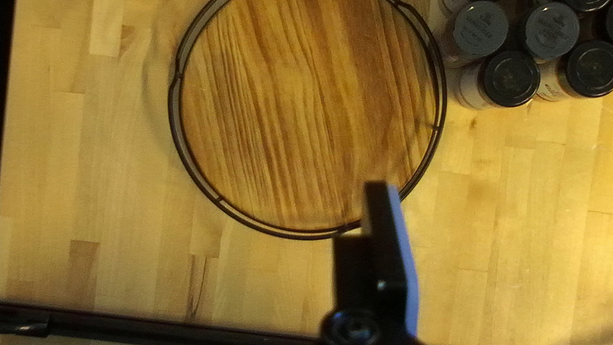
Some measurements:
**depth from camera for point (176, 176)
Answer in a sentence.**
Measured from the camera, point (176, 176) is 61.7 cm away.

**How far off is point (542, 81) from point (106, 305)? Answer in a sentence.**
As the crow flies, point (106, 305) to point (542, 81) is 44.0 cm.

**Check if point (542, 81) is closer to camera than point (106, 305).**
Yep.

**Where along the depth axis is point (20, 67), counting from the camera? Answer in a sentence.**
The estimated depth of point (20, 67) from the camera is 61.3 cm.

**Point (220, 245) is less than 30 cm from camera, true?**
Nope.

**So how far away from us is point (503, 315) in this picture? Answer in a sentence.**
Along the camera's viewing axis, point (503, 315) is 62.1 cm out.

